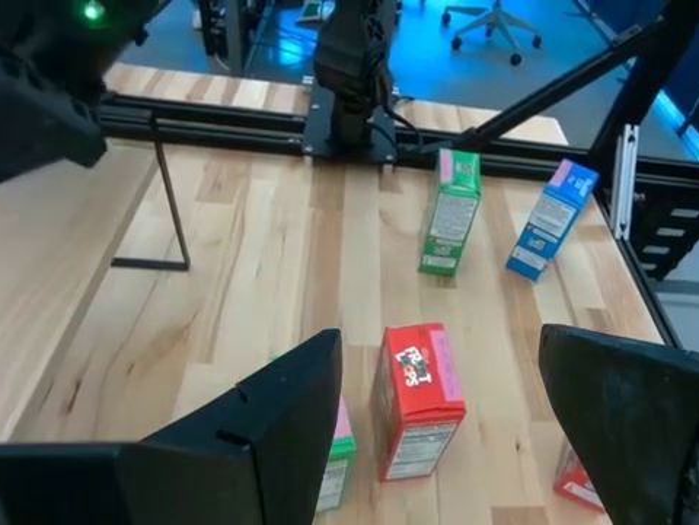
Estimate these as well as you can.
What is the length of the green box at (x=455, y=199) at its widest or tallest, whichever is longer?
Answer:
137 mm.
I'm curious how long the blue box at (x=564, y=197) is.
Answer:
137 mm.
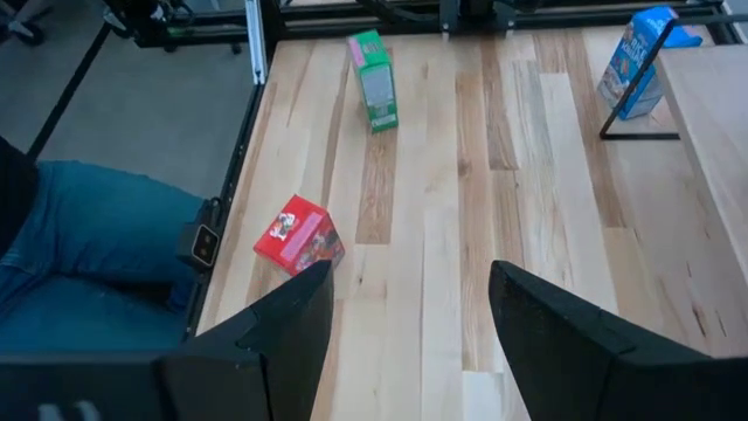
What is the length of the green cereal box at (x=369, y=57) at its widest or tallest, whichever is longer?
Answer:
133 mm.
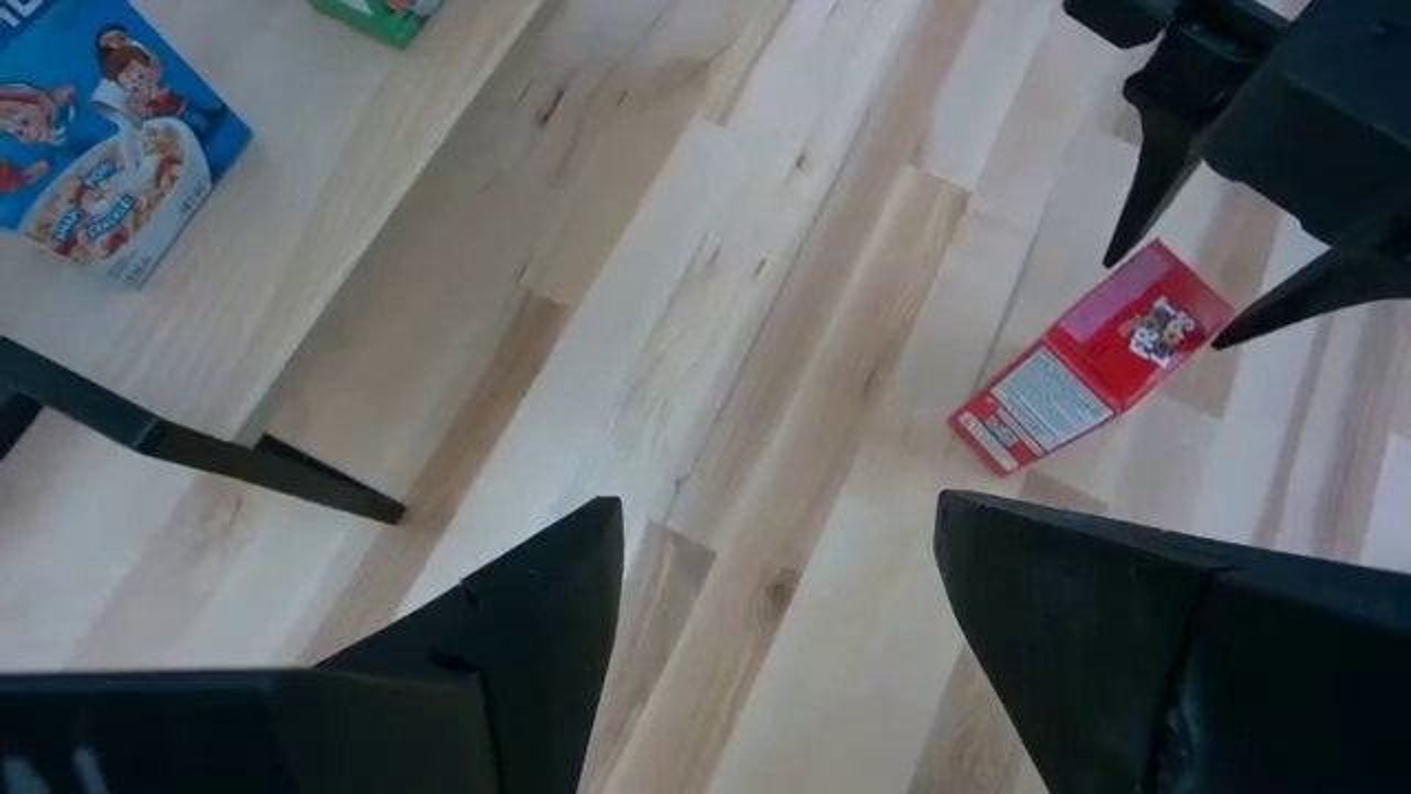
What is the length of the red box at (x=1154, y=312) at its widest or tallest, whichever is longer?
Answer:
132 mm.
